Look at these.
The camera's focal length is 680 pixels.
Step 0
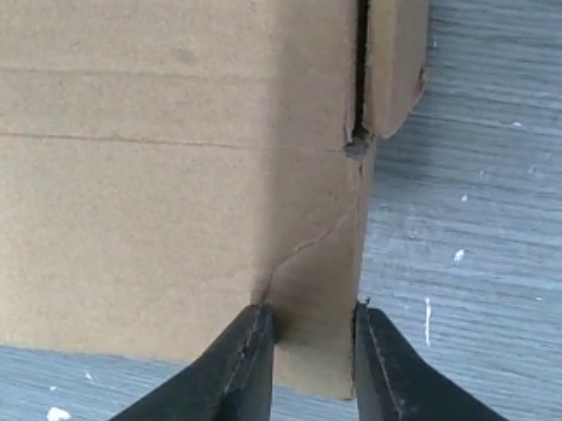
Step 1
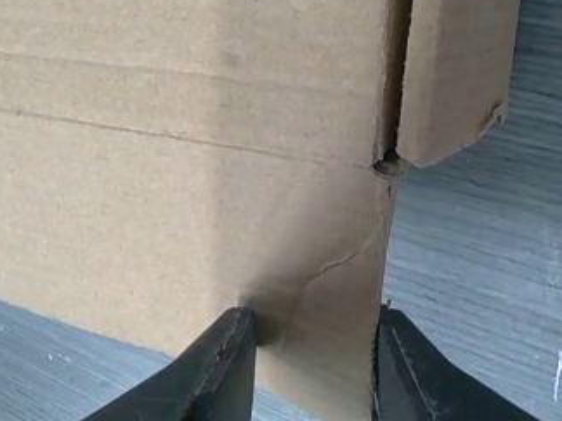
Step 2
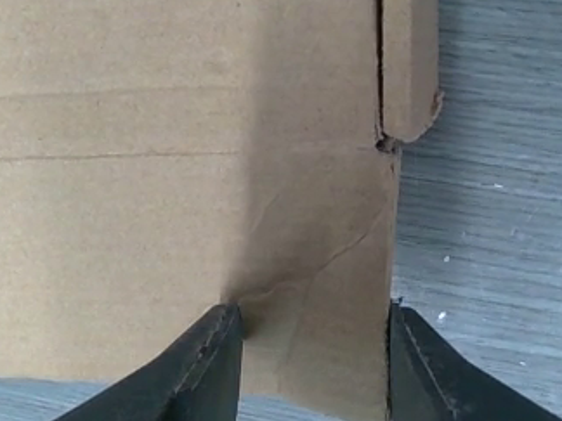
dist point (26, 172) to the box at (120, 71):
0.033 m.
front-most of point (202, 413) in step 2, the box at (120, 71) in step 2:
Point (202, 413) in step 2.
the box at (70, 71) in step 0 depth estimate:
0.141 m.
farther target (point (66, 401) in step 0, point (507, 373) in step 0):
Point (66, 401) in step 0.
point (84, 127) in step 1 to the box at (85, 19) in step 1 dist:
0.023 m.
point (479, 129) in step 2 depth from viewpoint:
0.180 m.
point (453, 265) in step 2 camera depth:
0.191 m.
